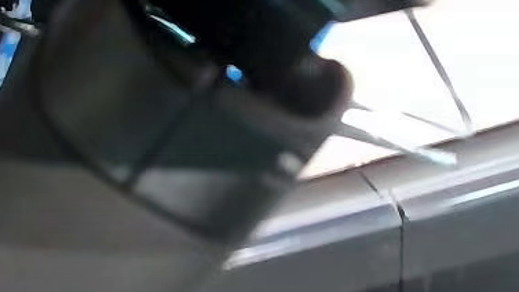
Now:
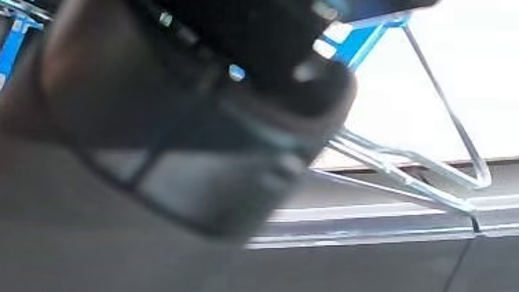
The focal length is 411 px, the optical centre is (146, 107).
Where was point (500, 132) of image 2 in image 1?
[420, 125]
